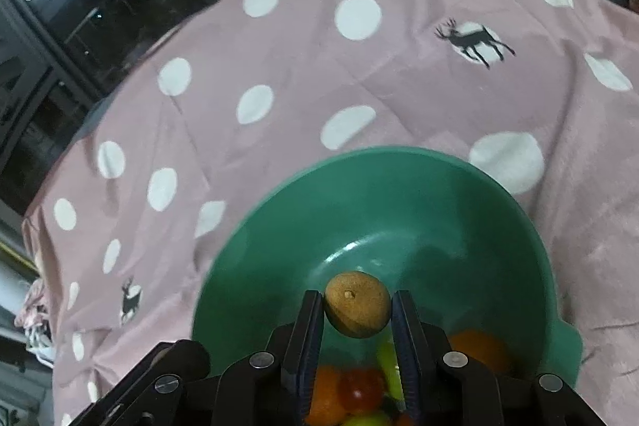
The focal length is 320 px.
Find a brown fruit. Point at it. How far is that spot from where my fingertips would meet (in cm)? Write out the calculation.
Where the fingertips would meet: pixel (360, 306), depth ~ 12.9 cm
Brown fruit: pixel (357, 303), depth ~ 11.5 cm
Forward = object depth - fingertip depth = 11.5 - 12.9 = -1.4 cm
Right of the fingertips ~ -0.1 cm
Down from the fingertips ~ -0.5 cm
Total distance = sqrt(forward**2 + right**2 + down**2) = sqrt((-1.4)**2 + (-0.1)**2 + (-0.5)**2) = 1.5 cm
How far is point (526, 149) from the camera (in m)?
0.240
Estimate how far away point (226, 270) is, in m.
0.207
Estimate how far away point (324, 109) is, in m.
0.384
